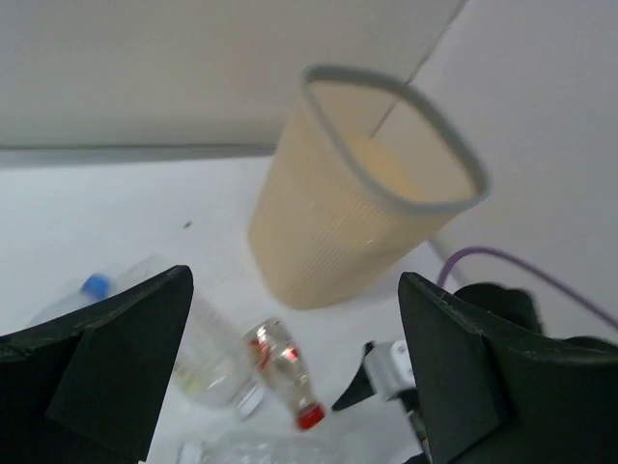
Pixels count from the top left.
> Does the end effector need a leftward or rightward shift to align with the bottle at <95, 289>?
left
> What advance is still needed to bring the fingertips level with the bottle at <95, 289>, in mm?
155 mm
